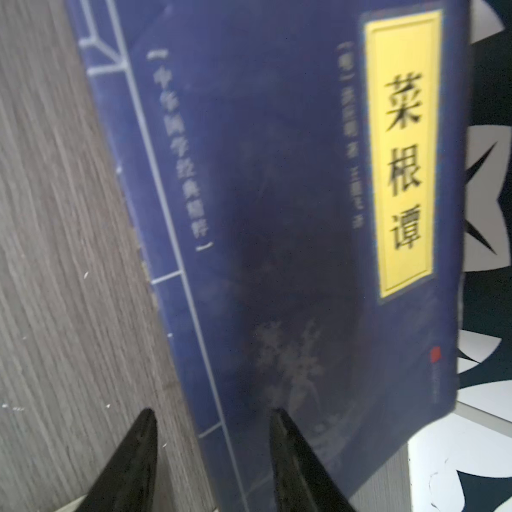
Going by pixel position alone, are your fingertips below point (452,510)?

No

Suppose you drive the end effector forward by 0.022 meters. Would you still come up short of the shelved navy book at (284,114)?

Yes

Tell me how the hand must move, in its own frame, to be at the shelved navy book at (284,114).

0.9 inches to the right, 3.4 inches up, 1.4 inches forward

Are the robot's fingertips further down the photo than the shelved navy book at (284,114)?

Yes

